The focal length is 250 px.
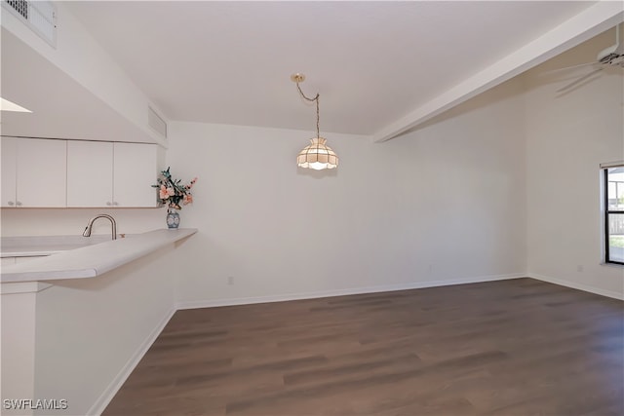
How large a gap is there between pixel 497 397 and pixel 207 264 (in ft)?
11.6

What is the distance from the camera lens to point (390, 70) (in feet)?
7.56

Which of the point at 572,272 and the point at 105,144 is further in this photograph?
the point at 572,272

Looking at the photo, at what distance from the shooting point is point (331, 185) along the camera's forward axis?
418 cm

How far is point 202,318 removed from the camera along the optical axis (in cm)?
333

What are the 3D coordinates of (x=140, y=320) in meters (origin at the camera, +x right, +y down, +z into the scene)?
(-1.73, 1.13, 2.52)

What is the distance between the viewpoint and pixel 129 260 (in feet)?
5.14

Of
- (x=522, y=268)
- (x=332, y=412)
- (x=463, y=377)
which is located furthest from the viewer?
(x=522, y=268)

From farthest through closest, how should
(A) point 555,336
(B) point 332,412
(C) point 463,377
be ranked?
(A) point 555,336 → (C) point 463,377 → (B) point 332,412

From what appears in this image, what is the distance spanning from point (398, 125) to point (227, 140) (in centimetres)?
253

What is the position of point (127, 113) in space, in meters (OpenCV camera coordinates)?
(-1.70, -0.87, 2.30)

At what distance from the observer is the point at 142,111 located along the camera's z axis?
2652 mm

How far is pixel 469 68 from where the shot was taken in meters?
2.29

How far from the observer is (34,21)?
127 centimetres

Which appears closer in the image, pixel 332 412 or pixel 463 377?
pixel 332 412

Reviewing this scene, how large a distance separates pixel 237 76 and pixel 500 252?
564 cm

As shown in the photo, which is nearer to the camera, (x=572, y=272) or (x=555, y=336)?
(x=555, y=336)

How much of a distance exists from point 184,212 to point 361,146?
3.02 metres

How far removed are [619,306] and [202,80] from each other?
622 cm

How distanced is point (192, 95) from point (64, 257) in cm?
200

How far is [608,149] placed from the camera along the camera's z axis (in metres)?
4.02

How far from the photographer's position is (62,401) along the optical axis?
1.46m

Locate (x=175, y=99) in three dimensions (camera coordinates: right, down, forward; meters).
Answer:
(-1.58, -1.25, 2.88)
